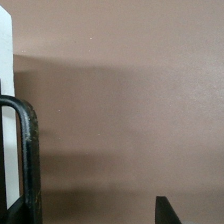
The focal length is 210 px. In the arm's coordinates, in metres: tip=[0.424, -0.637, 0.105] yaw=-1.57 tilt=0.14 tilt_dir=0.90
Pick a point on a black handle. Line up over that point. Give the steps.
Black handle: pixel (31, 176)
Spot straight below the gripper: (110, 175)
Offset right in the image ~ -0.032 m
Offset up in the image ~ 0.034 m
Image right, in the arm's axes = (cos(yaw), sin(yaw)) = (cos(-1.57), sin(-1.57)) = (0.001, -1.000)
Image up, in the arm's axes = (-sin(yaw), cos(yaw)) = (1.000, 0.001)
Move = offset right * image right + offset up * image up = -0.032 * (0.001, -1.000) + 0.034 * (1.000, 0.001) = (0.034, 0.032) m
Target = tip + move = (0.424, -0.637) + (0.034, 0.032) = (0.458, -0.605) m
Distance to move = sqrt(0.034**2 + 0.032**2) = 0.047 m
Lined up to begin with (within 0.02 m)? 0.047 >= 0.02, so no
